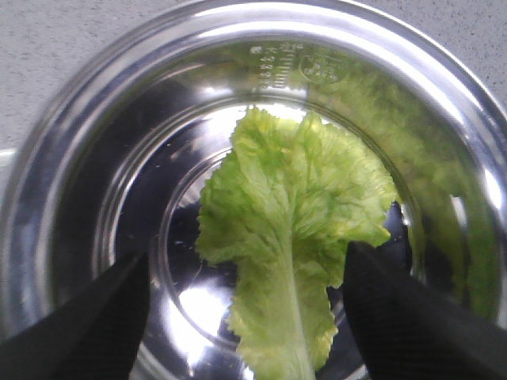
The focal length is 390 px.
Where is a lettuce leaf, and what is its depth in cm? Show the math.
Location: (298, 190)
Edges: (235, 332), (338, 127)
Size in pixels = sqrt((338 - 235)**2 + (332 - 127)**2) = 229 px
Physical size ~ 14.2 cm
Depth = focal length * physical size / size in pixels = 390 * 14.2 / 229 = 24.2 cm
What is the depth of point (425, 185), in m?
0.23
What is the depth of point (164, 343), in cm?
23.6
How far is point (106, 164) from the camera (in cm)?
21.1
